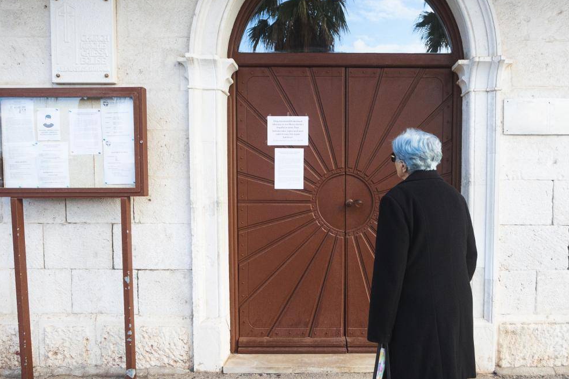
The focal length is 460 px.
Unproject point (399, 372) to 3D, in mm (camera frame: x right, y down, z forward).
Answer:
(505, 801, 1925)

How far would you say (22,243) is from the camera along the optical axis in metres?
3.55

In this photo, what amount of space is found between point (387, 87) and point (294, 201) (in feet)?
3.88

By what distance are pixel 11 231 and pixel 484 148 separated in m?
3.54

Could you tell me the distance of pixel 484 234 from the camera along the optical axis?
3.25 metres

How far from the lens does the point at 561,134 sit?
320 centimetres

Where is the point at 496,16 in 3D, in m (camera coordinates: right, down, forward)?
(1.57, -1.28, 3.26)

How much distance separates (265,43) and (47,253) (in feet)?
7.59

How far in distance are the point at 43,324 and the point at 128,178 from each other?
51.7 inches

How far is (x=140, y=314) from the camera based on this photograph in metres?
3.60

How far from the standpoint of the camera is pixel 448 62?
3560 mm

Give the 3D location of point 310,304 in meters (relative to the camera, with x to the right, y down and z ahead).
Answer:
(0.23, 0.96, 3.74)

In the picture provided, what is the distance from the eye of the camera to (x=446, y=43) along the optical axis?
3597mm

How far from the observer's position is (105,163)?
11.4 feet

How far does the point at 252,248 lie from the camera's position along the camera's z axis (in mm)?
3782

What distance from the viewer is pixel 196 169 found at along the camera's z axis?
3.50 metres

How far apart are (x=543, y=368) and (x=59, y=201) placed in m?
3.84

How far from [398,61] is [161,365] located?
9.80ft
